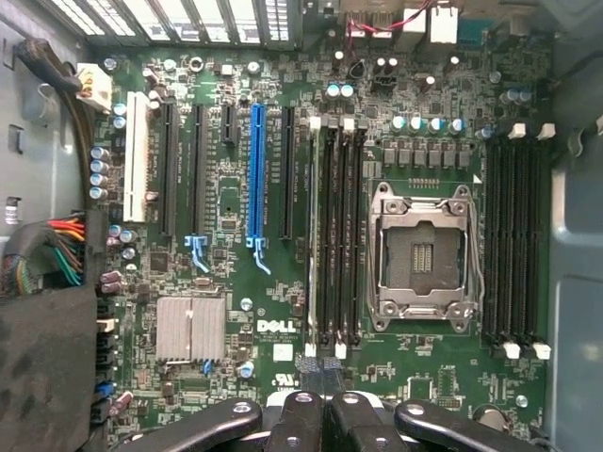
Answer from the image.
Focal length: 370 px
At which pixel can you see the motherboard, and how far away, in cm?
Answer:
(227, 201), 25.7 cm
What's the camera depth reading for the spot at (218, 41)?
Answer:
roughly 25.0 cm
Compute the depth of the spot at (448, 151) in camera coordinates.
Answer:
roughly 25.3 cm
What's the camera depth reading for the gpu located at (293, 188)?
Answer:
not in frame
